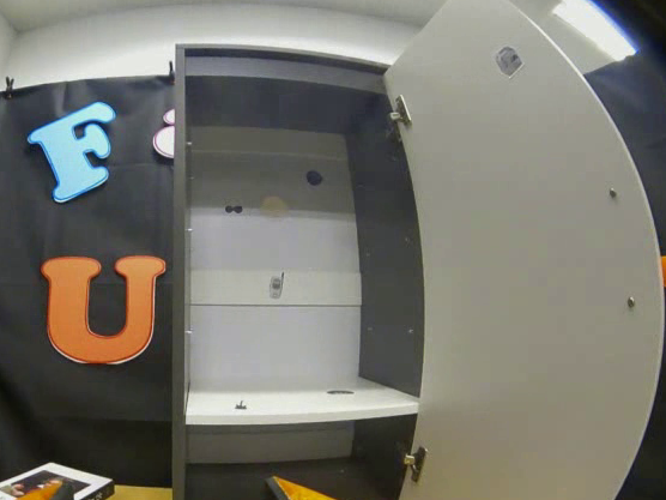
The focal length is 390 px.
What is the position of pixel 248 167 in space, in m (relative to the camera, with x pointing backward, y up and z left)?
(-0.769, 0.196, 0.162)

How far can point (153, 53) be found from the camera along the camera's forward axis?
1117mm

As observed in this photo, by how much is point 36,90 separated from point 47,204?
506 mm

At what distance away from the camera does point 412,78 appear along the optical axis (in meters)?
0.532

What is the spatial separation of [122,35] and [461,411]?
1.612 m

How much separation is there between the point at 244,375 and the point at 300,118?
582 mm

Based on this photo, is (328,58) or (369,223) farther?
(369,223)

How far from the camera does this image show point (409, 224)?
1.962ft

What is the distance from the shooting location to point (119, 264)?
0.779 metres

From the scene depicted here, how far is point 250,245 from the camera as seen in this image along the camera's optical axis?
721 mm

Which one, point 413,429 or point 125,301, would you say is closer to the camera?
point 413,429

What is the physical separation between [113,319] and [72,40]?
1.262m

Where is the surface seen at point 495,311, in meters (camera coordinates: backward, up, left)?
(-0.397, -0.063, -0.185)

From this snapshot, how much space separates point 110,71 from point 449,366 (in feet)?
4.402

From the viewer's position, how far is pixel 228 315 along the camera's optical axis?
2.187 ft

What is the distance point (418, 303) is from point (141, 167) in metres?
0.782

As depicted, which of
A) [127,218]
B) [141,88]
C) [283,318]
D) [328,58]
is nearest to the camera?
[328,58]

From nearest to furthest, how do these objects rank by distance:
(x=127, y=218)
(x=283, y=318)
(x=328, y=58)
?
(x=328, y=58) → (x=283, y=318) → (x=127, y=218)

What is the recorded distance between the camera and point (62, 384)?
634 millimetres

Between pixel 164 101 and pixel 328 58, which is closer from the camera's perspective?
pixel 328 58

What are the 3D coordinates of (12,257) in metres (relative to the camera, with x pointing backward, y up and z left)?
(-0.674, 0.015, 0.741)

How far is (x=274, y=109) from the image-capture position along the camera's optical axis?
0.694 m

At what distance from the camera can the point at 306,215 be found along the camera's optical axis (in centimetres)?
78.1
